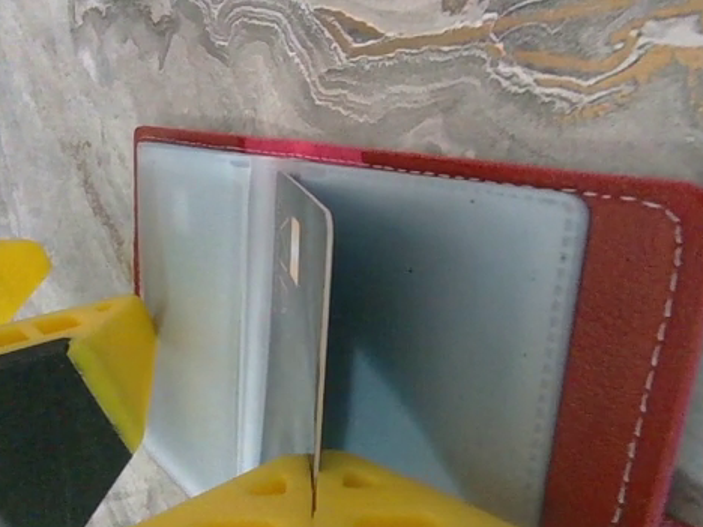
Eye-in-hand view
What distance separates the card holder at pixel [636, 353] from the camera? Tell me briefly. Its depth is about 2.9 inches.
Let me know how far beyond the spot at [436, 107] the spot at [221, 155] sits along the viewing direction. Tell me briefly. The spot at [221, 155] is 1.5 inches farther back.
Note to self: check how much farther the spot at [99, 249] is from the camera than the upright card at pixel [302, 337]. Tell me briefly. Looks like 5.0 inches.
